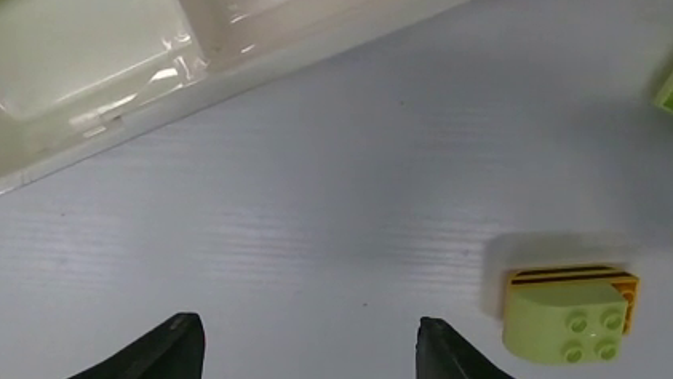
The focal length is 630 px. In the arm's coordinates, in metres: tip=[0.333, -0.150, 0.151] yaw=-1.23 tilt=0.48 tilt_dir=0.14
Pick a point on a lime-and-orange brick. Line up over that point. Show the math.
Lime-and-orange brick: pixel (573, 314)
Spot straight below the gripper: (279, 172)
Offset right in the image ≈ 0.126 m
Offset up in the image ≈ -0.056 m
Image right, in the arm's axes = (cos(yaw), sin(yaw)) = (cos(-1.23), sin(-1.23)) = (0.334, -0.942)
Image up, in the arm's axes = (-sin(yaw), cos(yaw)) = (0.942, 0.334)
Move = offset right × image right + offset up × image up = 0.126 × (0.334, -0.942) + (-0.056) × (0.942, 0.334) = (-0.011, -0.137) m
Target = tip + move = (0.333, -0.150) + (-0.011, -0.137) = (0.322, -0.287) m
Length of the move = √((-0.011)² + (-0.137)²) = 0.137 m
Lined up before the move (within 0.02 m)? 0.137 ≥ 0.02, so no
